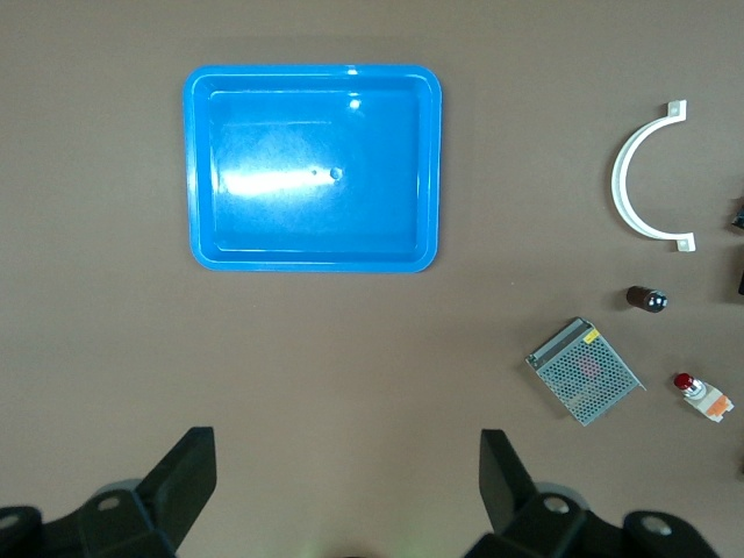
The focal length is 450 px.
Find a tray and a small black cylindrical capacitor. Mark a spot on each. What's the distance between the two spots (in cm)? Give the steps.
Tray: at (314, 159), depth: about 61.4 cm
Small black cylindrical capacitor: at (646, 299), depth: about 58.9 cm
Offset in the image plane: about 48.0 cm
Depth offset = 61.4 - 58.9 = 2.5 cm
Total distance = sqrt(offset in the image plane^2 + depth offset^2) = sqrt(48.0^2 + 2.5^2) = 48.1 cm
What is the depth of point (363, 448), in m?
0.679
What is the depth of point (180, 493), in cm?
12.5
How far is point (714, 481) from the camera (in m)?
0.677
